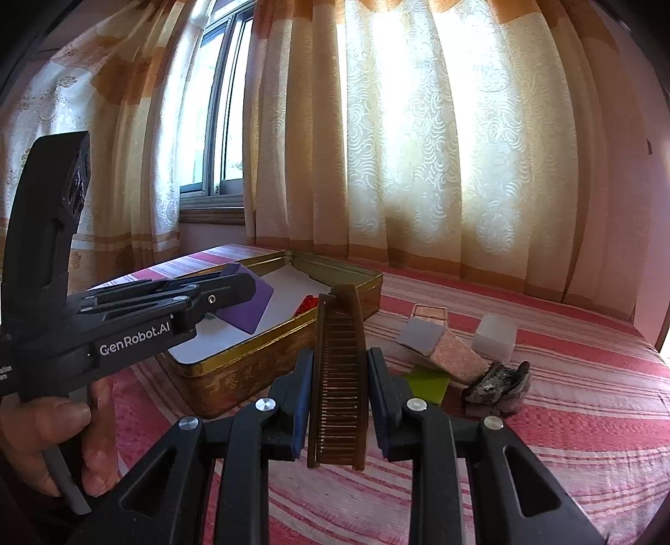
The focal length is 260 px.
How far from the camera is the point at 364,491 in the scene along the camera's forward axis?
120mm

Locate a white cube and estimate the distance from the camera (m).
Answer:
(496, 337), 0.252 m

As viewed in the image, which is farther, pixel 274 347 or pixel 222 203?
pixel 222 203

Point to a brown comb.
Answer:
[339,368]

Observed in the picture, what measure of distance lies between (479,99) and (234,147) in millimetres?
897

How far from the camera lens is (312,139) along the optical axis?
529mm

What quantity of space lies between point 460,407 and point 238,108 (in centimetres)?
116.3

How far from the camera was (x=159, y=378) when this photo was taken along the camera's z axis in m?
0.189

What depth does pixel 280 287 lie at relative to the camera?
1.310 ft

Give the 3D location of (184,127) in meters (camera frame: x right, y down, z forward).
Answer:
(-0.631, -0.660, 0.759)

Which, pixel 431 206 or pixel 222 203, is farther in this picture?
pixel 222 203

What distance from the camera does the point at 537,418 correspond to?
0.518ft

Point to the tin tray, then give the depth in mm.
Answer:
[251,377], 188 mm

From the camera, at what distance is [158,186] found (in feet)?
2.443

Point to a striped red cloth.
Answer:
[565, 419]

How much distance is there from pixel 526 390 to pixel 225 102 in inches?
48.34

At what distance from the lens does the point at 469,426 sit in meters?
0.067

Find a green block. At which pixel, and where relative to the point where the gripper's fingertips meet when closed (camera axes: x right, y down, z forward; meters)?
(429, 383), offset (0.068, 0.035, 0.046)

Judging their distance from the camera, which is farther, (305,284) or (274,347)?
(305,284)

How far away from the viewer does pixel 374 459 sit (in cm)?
14.3

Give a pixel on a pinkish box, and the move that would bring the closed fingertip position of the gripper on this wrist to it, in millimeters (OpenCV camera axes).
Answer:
(443, 350), offset (74, 7, 39)

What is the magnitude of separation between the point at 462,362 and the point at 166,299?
0.654ft

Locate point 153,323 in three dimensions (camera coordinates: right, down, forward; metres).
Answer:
(-0.072, 0.013, 0.080)
